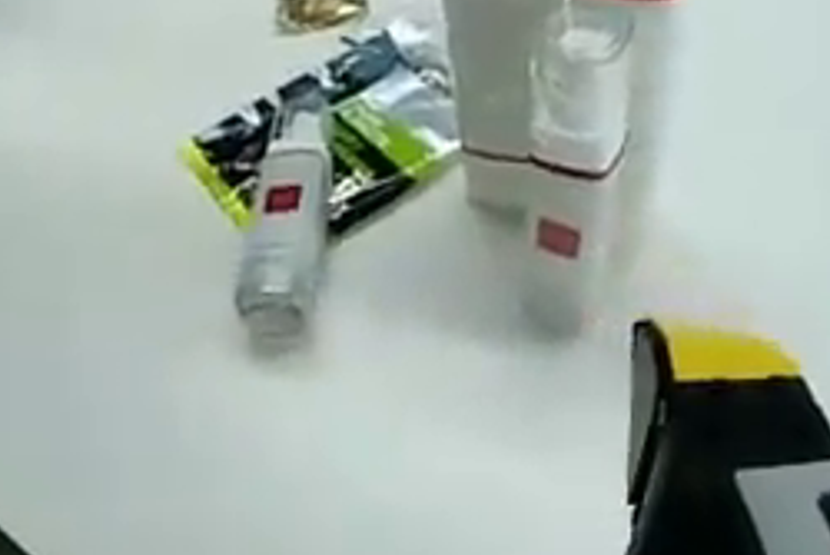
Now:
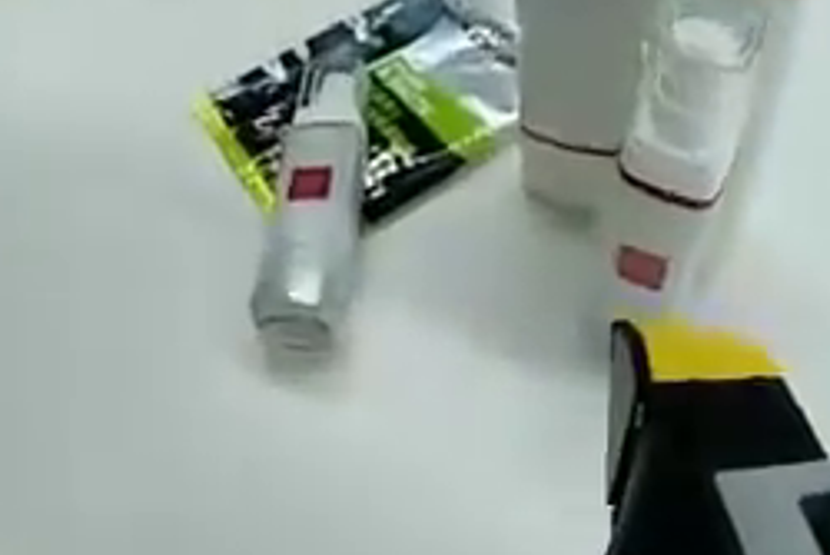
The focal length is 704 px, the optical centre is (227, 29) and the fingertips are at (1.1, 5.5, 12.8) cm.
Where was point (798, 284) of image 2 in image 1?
[717, 259]
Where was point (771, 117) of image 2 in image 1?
[664, 107]
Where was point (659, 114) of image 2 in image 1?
[554, 108]
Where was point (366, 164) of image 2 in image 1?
[332, 187]
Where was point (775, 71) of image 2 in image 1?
[658, 70]
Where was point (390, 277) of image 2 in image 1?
[352, 277]
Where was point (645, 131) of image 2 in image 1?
[543, 121]
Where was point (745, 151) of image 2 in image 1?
[637, 134]
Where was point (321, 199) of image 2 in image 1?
[292, 211]
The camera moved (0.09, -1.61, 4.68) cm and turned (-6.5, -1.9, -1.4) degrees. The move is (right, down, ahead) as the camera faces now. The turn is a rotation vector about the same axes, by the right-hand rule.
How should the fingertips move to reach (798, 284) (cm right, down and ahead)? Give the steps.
Same point in image 1: (717, 259)
Lens distortion: too large to triangulate
Depth by eye: about 17.5 cm
Right of the camera: about 20.2 cm
Down from the camera: about 9.0 cm
Offset = (right, down, depth) - fingertips = (20.2, 9.0, 17.5) - (1.1, 5.5, 12.8) = (19.1, 3.5, 4.7) cm
Between the fingers? no
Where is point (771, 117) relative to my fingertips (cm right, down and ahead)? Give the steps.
Same point in image 1: (664, 107)
Lens distortion: too large to triangulate
Depth by eye: about 15.2 cm
Right of the camera: about 15.2 cm
Down from the camera: about 2.5 cm
Offset = (right, down, depth) - fingertips = (15.2, 2.5, 15.2) - (1.1, 5.5, 12.8) = (14.1, -3.0, 2.4) cm
Between the fingers? no
